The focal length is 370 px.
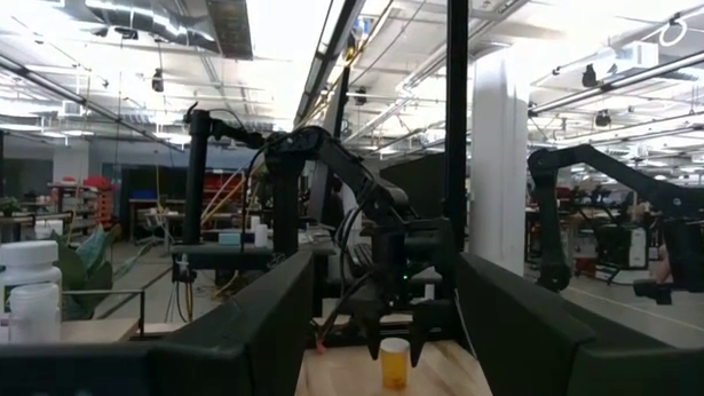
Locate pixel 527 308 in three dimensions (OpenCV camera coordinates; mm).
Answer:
(33, 21, 70)

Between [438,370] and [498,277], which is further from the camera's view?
[438,370]

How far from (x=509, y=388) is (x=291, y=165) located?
2.091 ft

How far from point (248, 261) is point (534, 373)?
75.7cm

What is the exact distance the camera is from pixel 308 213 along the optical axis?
39.22 inches

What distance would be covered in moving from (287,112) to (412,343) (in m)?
4.518

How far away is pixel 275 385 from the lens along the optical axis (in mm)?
70

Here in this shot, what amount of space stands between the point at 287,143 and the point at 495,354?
0.622 m

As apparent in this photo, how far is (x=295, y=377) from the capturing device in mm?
85

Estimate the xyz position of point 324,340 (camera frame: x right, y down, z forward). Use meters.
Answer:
(-0.046, 0.236, 0.611)

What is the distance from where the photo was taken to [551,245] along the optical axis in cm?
81.5

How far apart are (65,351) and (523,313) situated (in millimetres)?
70

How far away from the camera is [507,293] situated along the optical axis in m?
0.076

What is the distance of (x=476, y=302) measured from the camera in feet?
0.293

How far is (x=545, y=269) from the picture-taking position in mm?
823

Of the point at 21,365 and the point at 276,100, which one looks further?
the point at 276,100

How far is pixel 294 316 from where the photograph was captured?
0.266 ft

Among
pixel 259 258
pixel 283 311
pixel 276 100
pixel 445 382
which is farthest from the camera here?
pixel 276 100

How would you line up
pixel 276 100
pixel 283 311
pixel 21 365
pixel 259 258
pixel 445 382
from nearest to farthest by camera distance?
pixel 21 365 < pixel 283 311 < pixel 445 382 < pixel 259 258 < pixel 276 100

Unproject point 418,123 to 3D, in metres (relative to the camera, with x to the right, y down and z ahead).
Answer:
(0.823, -0.929, 4.611)

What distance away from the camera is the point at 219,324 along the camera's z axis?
0.064 m

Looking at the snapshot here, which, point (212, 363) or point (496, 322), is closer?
point (212, 363)

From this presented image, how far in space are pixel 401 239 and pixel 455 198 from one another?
24.2 cm
